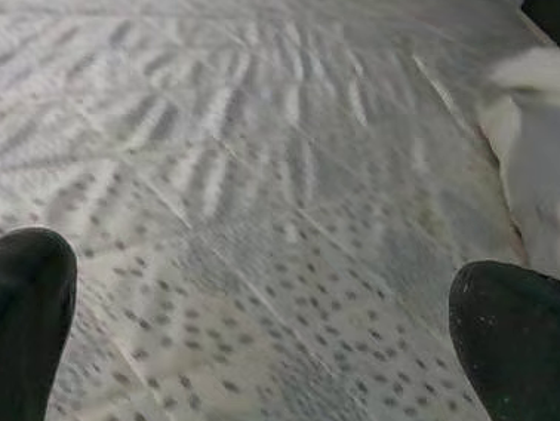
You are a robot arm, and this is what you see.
For this image, determine the depth of pixel (85, 178). I need it in inches. Reply in plain English.
=> Its depth is about 16.7 inches.
How far is pixel (18, 223) from pixel (328, 334)? I need it in inches. Reply in plain English.
=> Roughly 8.1 inches.
What distance is pixel (505, 160) from the camera at? I need it in inches. Reply in plain English.
=> It's 23.8 inches away.
How far apart are pixel (239, 221) and pixel (314, 420) in real space, point to point? I need it in inches. Reply in plain English.
=> Roughly 6.6 inches in a straight line.
Farther one, pixel (140, 148) or pixel (314, 420)? Reply in plain English.
=> Pixel (140, 148), it's more distant.
What is the distance between the camera and pixel (239, 221)? I need it in inches. Reply in plain English.
=> Roughly 17.2 inches.
How far is pixel (505, 160) located from pixel (85, 178)? I need it in inches. Reply in plain English.
=> Close to 15.8 inches.
